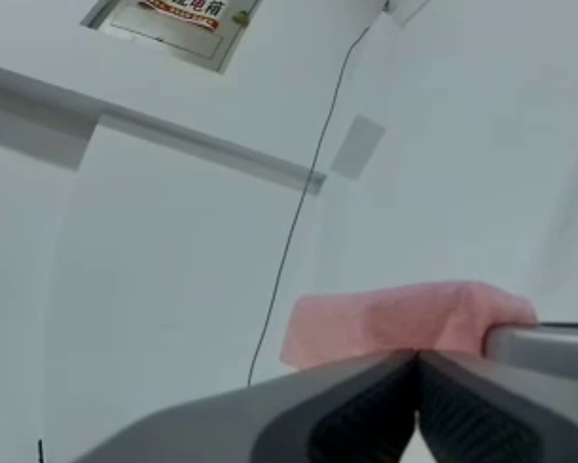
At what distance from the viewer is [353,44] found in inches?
38.98

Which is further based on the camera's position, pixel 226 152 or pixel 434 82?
pixel 226 152

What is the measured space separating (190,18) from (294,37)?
358 mm

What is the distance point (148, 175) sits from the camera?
790 mm

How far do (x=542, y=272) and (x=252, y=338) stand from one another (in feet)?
2.366

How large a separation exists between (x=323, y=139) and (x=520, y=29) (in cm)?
64.2

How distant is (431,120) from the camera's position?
606mm

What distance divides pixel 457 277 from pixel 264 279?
21.24 inches

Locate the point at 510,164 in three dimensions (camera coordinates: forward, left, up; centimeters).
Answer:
(36.9, -36.0, 11.3)

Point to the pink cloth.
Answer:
(383,323)

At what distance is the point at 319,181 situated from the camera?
91.6 cm

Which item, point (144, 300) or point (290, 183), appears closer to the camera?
point (144, 300)

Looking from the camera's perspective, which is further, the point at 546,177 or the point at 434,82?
the point at 434,82

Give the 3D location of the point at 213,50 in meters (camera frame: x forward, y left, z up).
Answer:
(0.867, 0.276, 0.558)

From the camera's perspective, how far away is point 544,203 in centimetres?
29.9

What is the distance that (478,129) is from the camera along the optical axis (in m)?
0.454

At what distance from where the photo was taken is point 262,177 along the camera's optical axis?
0.876 metres

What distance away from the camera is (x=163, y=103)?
0.774m
